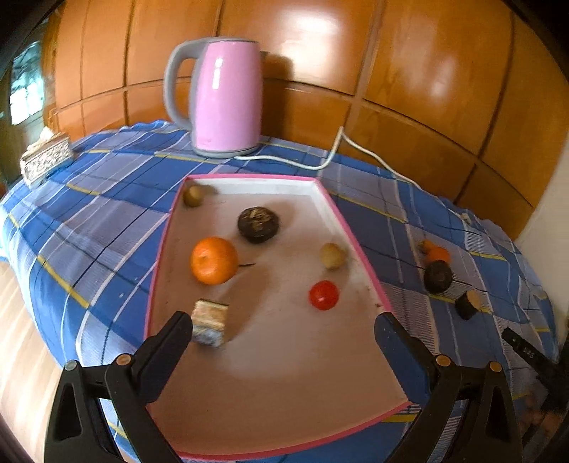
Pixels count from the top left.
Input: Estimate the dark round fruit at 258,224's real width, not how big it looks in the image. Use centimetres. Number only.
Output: 4.5
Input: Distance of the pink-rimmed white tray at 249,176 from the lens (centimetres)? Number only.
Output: 28.7
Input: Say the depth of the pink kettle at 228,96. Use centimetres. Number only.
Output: 30.8
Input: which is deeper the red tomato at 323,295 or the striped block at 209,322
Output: red tomato
